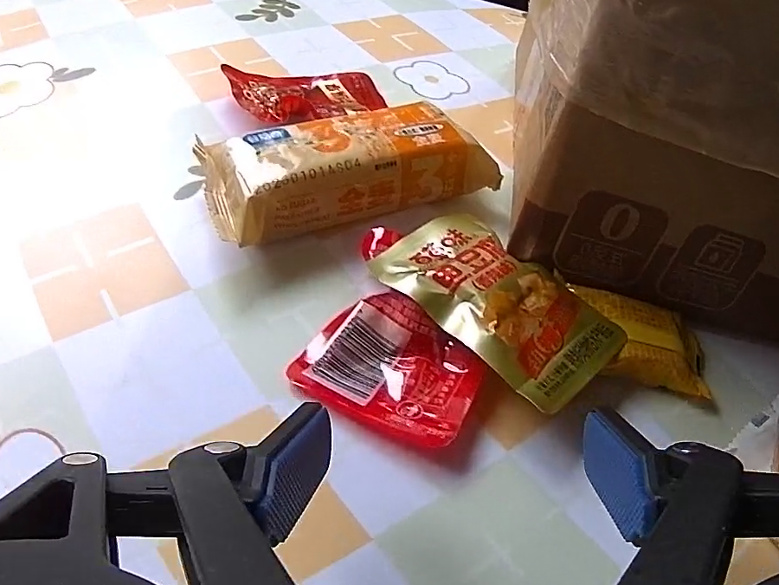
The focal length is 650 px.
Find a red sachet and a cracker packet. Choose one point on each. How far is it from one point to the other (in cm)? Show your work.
Red sachet: pixel (336, 94), depth ~ 31.7 cm
Cracker packet: pixel (547, 341), depth ~ 22.1 cm
Gap across the image ~ 14.7 cm
Depth gap = 31.7 - 22.1 = 9.6 cm
Straight-line distance = sqrt(gap across the image**2 + depth gap**2) = sqrt(14.7**2 + 9.6**2) = 17.6 cm
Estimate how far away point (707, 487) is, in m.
0.090
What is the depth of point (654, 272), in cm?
25.1
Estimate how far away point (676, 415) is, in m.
0.235
